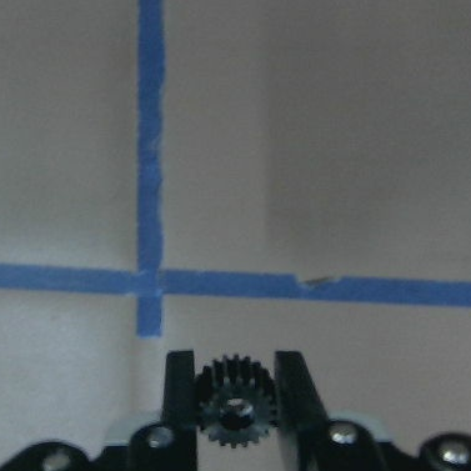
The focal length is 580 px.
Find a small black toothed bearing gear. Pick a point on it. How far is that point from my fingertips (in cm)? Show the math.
Where the fingertips would meet: at (233, 387), depth: about 16.0 cm
Small black toothed bearing gear: at (234, 387), depth: about 13.7 cm
Ahead = object depth - fingertip depth = 13.7 - 16.0 = -2.3 cm
Right of the fingertips: about -0.2 cm
Down from the fingertips: about -0.8 cm
Total distance = sqrt(ahead^2 + right^2 + down^2) = sqrt((-2.3)^2 + (-0.2)^2 + (-0.8)^2) = 2.4 cm
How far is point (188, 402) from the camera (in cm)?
12.5
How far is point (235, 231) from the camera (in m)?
0.216
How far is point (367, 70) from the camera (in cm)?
20.6
